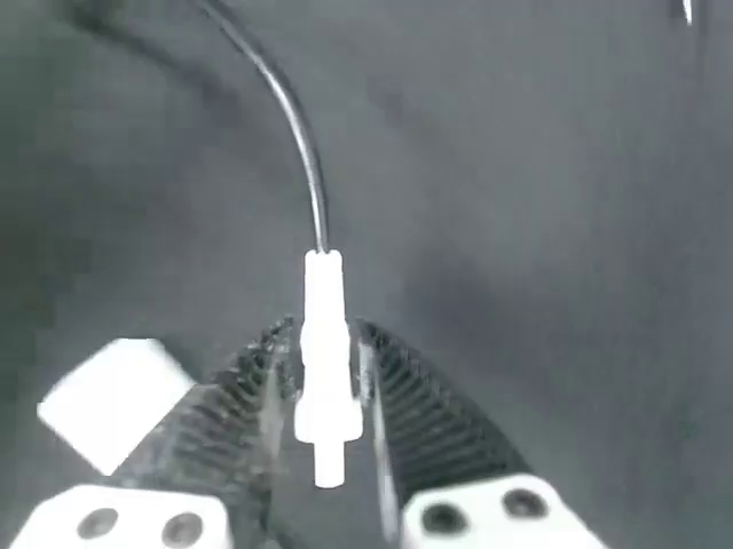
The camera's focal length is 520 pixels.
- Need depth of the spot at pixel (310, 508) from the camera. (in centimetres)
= 18.7
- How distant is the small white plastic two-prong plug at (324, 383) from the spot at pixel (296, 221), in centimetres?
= 6.2
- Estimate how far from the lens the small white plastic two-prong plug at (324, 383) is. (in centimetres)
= 12.2
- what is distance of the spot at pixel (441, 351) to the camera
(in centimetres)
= 17.8
